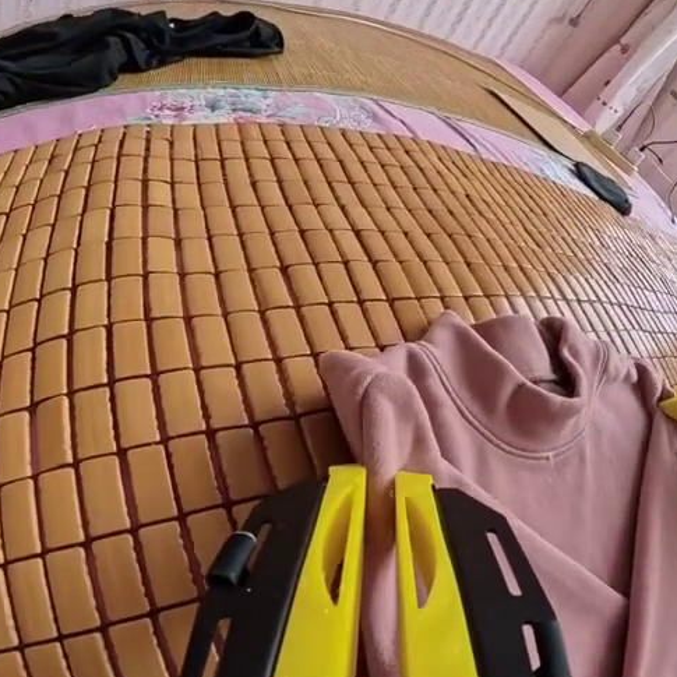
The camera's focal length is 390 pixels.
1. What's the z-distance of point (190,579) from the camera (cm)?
14.2 centimeters
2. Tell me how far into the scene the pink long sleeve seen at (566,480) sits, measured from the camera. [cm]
22.2 centimeters
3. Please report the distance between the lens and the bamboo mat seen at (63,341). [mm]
201 millimeters
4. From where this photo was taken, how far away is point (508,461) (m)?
0.216 meters
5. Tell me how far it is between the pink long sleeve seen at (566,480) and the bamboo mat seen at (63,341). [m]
0.324 meters
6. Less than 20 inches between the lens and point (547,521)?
yes
